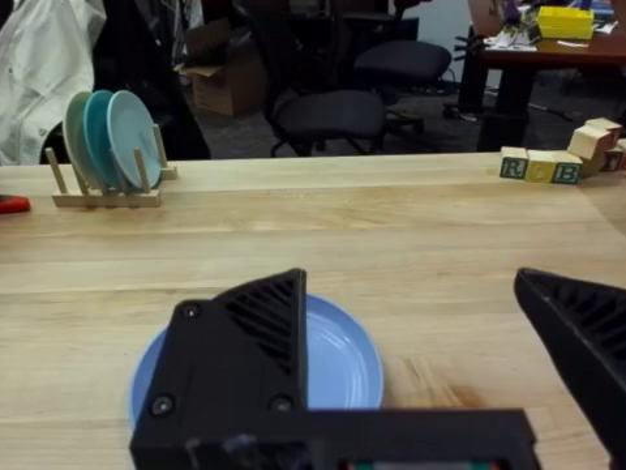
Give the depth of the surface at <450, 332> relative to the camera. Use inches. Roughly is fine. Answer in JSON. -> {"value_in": 16}
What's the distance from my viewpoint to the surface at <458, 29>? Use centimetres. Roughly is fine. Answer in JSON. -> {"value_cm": 299}
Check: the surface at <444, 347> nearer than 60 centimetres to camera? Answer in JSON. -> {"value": true}
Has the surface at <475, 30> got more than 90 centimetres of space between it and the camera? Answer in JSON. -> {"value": true}
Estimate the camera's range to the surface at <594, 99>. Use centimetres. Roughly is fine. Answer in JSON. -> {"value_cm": 305}
